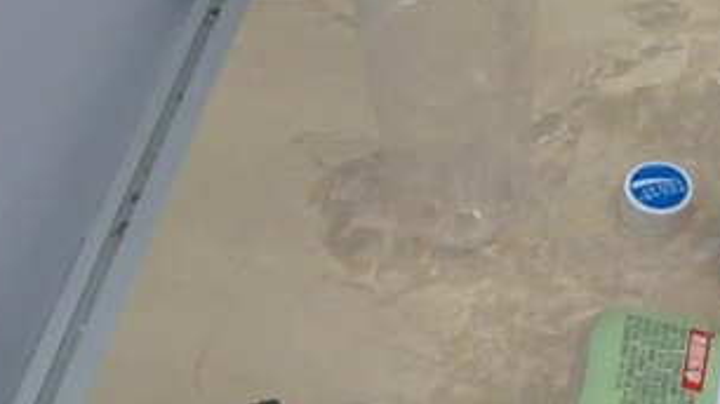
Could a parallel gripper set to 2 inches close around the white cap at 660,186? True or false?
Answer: True.
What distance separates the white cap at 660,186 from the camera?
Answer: 15.5 inches.
